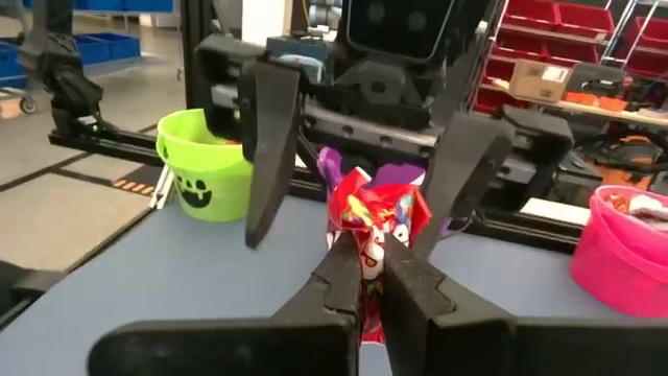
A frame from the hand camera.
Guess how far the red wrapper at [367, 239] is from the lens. I'd say 9.2 cm.
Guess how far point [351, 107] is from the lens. I'd say 17.1 cm.
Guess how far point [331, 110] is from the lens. I'd say 17.3 cm.
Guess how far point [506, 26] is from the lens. I'd say 345.6 cm.
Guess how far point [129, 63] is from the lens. I'd say 359.5 cm.
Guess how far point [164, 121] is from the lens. I'd say 42.7 cm.
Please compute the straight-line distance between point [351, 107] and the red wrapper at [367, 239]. roughly 9.6 cm
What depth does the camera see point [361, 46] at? Maybe 16.6 cm.
